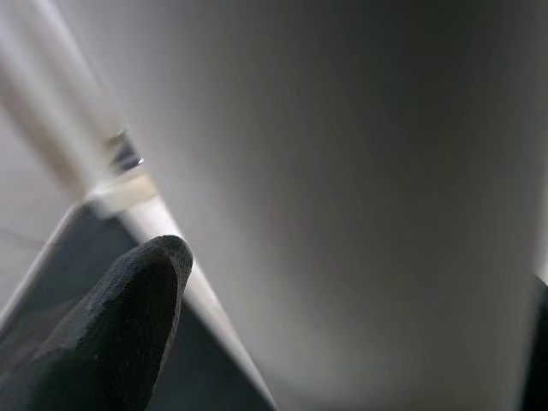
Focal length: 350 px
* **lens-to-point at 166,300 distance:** 7.8 centimetres
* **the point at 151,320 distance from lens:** 7.7 centimetres
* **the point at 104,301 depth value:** 6.4 centimetres
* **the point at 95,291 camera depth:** 6.8 centimetres
